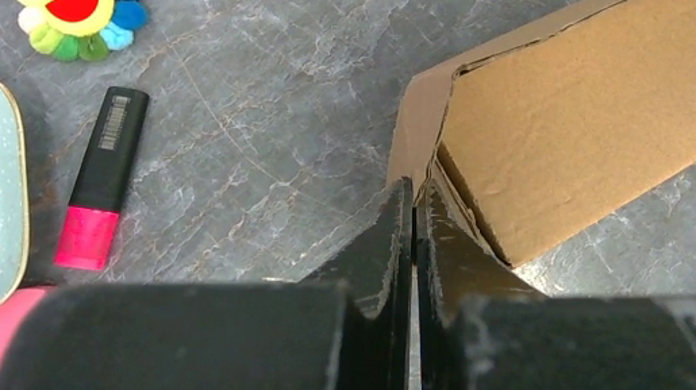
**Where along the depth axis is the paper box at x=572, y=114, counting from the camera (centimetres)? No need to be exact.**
17

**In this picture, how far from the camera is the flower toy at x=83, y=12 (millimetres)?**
315

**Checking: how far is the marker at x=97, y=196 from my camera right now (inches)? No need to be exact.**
12

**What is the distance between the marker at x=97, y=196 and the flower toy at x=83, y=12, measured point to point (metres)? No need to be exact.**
0.11

